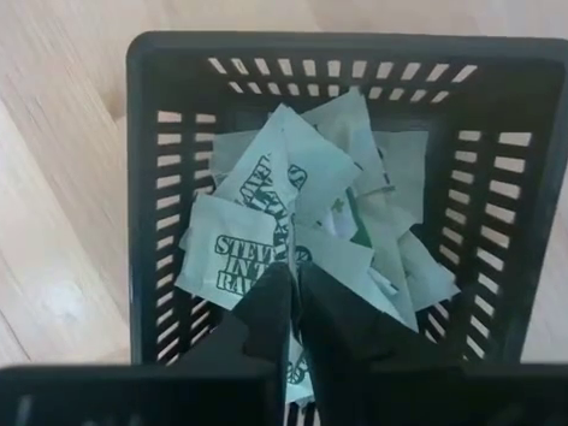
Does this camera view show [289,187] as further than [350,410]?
Yes

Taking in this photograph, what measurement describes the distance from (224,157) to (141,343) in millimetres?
73

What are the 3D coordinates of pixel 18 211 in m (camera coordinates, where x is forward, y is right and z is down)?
(0.183, -0.131, -0.001)

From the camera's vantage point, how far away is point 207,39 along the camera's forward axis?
4.04 inches

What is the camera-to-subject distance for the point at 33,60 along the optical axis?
166 mm

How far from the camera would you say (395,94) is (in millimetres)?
134

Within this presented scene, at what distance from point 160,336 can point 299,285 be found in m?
0.071

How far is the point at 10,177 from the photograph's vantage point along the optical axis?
0.590 feet

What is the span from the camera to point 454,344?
0.441 feet

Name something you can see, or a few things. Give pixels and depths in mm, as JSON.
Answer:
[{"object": "black slotted bin", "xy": [160, 189], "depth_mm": 124}]

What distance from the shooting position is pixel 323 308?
0.077 m

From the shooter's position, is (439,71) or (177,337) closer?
(439,71)

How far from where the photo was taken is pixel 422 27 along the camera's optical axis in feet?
0.470

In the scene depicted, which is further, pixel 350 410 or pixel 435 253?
pixel 435 253

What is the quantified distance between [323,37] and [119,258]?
0.137m

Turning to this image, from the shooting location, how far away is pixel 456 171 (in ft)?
0.460

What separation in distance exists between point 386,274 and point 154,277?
0.077 m

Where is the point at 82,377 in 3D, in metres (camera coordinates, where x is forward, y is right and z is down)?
(0.033, -0.018, 0.015)
